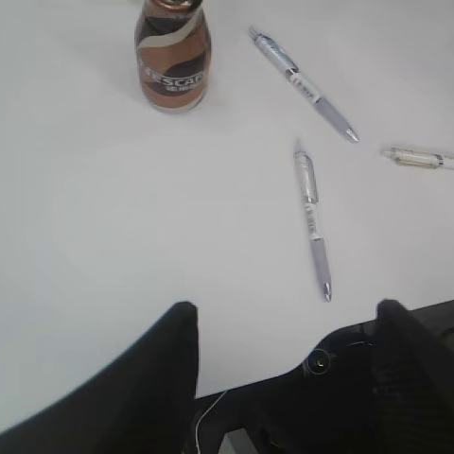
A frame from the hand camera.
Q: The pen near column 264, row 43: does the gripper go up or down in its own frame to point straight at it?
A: up
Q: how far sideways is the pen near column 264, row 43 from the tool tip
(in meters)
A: left: 0.02 m
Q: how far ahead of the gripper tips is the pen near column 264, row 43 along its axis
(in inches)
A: roughly 15 in
